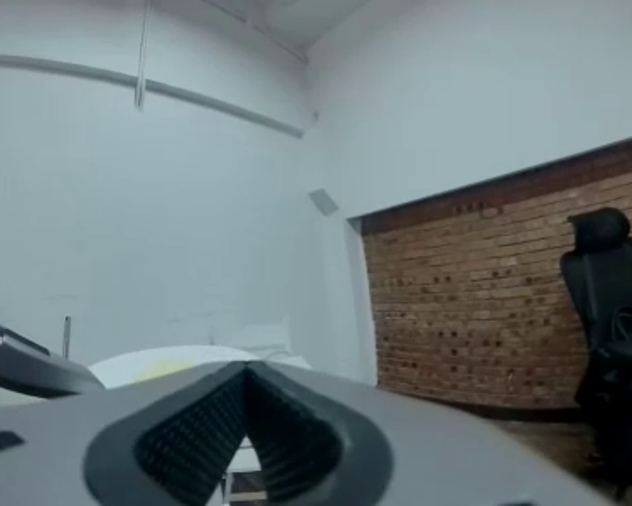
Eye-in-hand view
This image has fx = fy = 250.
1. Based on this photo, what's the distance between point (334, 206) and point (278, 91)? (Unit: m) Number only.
0.98
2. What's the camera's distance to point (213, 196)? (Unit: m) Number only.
1.26
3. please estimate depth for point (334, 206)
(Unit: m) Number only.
1.89
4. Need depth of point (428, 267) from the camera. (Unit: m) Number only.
1.68
